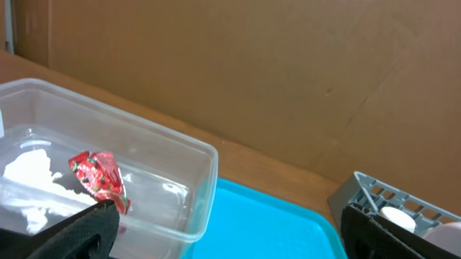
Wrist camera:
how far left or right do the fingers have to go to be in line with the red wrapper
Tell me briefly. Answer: It comes to 199 mm to the left.
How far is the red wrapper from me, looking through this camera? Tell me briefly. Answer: Close to 340 mm.
